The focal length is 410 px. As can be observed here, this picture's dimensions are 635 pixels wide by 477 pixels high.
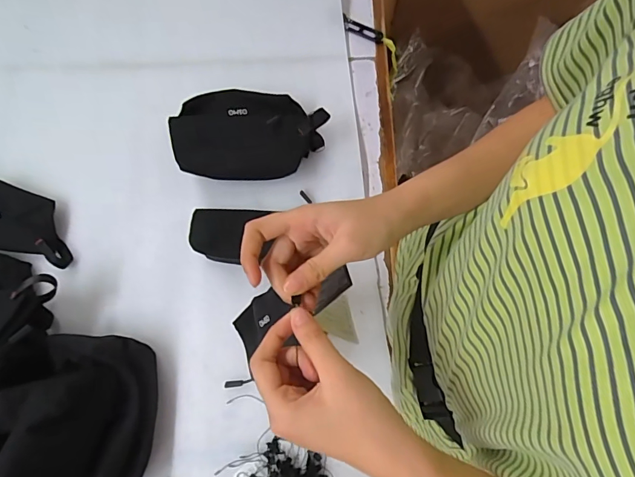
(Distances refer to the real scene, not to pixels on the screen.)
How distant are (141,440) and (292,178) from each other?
15.07 inches

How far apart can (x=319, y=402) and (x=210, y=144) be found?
1.403 ft

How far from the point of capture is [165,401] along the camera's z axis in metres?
0.542

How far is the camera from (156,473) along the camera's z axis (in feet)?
1.697

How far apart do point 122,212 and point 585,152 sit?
576 millimetres

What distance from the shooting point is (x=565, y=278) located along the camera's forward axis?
0.709ft

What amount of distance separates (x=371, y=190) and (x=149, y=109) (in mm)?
366

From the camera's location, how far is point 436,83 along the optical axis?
4.220 ft

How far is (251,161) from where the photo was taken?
59.6 centimetres

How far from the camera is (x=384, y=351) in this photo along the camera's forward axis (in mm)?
543

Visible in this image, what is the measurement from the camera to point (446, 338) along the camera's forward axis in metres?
0.328

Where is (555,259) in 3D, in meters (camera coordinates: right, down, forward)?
(0.130, 0.012, 0.223)

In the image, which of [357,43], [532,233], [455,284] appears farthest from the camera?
[357,43]

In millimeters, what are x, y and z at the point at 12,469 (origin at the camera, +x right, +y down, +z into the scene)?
(-284, 215, 387)

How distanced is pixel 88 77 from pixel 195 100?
8.19 inches

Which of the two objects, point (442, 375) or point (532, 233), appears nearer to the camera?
point (532, 233)

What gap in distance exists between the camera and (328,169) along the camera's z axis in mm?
598

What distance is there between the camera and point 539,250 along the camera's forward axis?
9.18 inches

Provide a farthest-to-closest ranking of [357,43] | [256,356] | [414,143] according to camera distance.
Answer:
[414,143]
[357,43]
[256,356]

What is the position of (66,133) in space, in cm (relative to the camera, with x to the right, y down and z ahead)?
(-38.7, -16.2, 64.3)

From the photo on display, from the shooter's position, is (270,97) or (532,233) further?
(270,97)

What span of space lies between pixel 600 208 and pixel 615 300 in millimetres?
46

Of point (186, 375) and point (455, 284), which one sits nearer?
point (455, 284)
